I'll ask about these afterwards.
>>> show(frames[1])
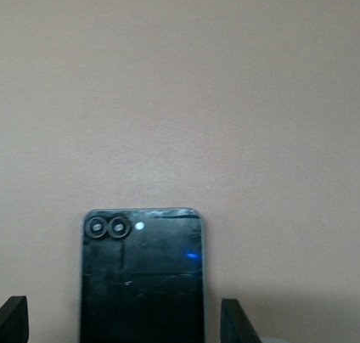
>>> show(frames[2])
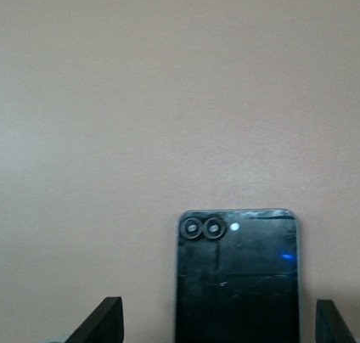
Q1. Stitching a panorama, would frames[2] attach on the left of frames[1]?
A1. yes

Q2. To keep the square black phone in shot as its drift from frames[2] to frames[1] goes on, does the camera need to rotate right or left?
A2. left

